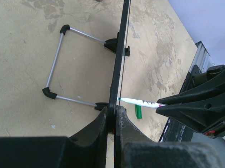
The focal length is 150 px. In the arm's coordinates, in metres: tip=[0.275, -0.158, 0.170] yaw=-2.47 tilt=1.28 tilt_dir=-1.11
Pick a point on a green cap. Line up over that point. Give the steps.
Green cap: pixel (138, 111)
Where the gripper would land: (64, 125)
Offset right in the picture ≈ 0.175 m
Offset up in the picture ≈ 0.047 m
Picture right, in the arm's axes = (cos(yaw), sin(yaw)) = (cos(-2.47), sin(-2.47)) = (-0.783, -0.622)
Picture up, in the arm's axes = (-sin(yaw), cos(yaw)) = (0.622, -0.783)
Move = offset right * picture right + offset up * picture up = 0.175 * (-0.783, -0.622) + 0.047 * (0.622, -0.783) = (-0.108, -0.146) m
Goal = tip + move = (0.275, -0.158) + (-0.108, -0.146) = (0.167, -0.304) m
Length of the move = sqrt((-0.108)^2 + (-0.146)^2) = 0.182 m
Lined up before the move (within 0.02 m)? 0.182 >= 0.02, so no
